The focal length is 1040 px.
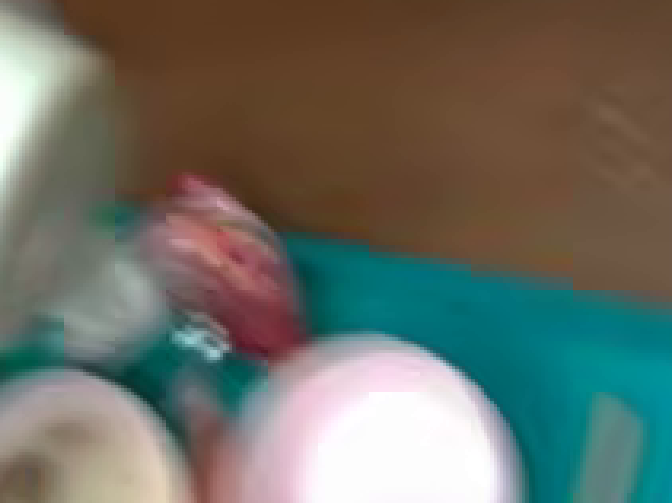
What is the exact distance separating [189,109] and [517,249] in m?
0.230

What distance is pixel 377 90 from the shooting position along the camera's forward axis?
22.26 inches

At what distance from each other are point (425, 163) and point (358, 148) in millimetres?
40

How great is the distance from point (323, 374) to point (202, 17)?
0.292 metres

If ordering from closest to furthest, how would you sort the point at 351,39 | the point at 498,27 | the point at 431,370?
the point at 431,370 → the point at 498,27 → the point at 351,39

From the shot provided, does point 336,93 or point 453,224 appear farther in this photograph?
point 336,93

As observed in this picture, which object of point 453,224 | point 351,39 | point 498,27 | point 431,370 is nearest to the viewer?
point 431,370

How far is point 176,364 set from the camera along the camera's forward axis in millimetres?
538

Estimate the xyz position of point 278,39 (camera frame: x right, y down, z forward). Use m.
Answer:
(-0.035, -0.125, 0.613)

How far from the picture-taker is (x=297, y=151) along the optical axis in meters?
0.570

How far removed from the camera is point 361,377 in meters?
0.455

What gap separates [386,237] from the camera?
52.4 cm

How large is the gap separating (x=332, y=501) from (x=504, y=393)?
88mm

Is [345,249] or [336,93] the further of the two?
[336,93]

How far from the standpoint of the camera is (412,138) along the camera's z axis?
1.779ft

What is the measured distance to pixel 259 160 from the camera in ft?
1.906

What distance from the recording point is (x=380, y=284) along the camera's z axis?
1.652 ft

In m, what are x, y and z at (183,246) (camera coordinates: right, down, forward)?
(-0.080, -0.003, 0.531)

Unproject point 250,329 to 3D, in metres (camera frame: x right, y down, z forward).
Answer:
(-0.042, 0.038, 0.499)

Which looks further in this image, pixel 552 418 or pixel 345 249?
pixel 345 249

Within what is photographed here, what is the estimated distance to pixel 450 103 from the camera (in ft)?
1.776

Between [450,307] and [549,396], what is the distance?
0.198 feet
